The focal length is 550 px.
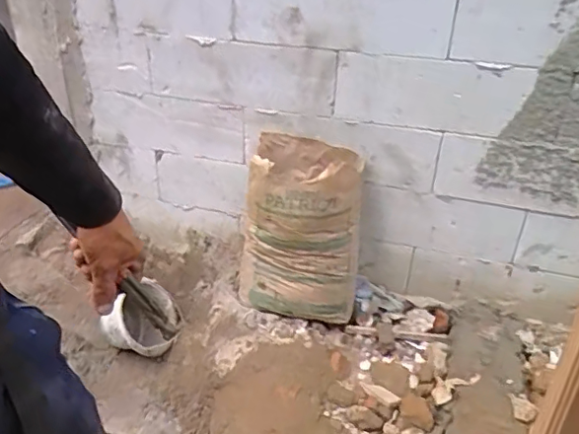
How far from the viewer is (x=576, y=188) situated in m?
1.587

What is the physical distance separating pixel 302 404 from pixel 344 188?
61.2cm

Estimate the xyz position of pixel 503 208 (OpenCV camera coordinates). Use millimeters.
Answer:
(626, -25, 1656)

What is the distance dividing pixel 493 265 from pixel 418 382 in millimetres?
435

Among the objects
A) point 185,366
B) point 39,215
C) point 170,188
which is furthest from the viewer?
point 39,215

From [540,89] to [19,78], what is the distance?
53.43 inches

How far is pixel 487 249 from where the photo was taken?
173.6 cm

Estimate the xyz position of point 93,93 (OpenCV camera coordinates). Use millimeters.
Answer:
(-643, -406, 1788)

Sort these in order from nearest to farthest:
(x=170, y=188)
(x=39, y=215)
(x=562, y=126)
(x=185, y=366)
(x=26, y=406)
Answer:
1. (x=26, y=406)
2. (x=562, y=126)
3. (x=185, y=366)
4. (x=170, y=188)
5. (x=39, y=215)

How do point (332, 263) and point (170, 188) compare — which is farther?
point (170, 188)

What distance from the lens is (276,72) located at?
158.3 centimetres

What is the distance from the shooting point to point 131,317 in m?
1.921

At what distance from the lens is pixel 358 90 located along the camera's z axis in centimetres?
155.3

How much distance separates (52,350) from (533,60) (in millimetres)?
1335

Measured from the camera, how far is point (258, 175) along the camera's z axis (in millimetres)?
1575

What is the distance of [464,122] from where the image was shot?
1.559 metres

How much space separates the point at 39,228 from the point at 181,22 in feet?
3.740

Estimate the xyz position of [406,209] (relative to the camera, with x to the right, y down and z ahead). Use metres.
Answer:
(0.359, -0.023, 1.718)

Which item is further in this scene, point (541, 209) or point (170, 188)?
point (170, 188)

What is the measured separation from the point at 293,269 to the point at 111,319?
22.83 inches

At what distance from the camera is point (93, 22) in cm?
164.3

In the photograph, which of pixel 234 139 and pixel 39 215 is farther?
pixel 39 215

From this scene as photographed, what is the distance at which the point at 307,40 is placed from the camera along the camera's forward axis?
1.501 meters
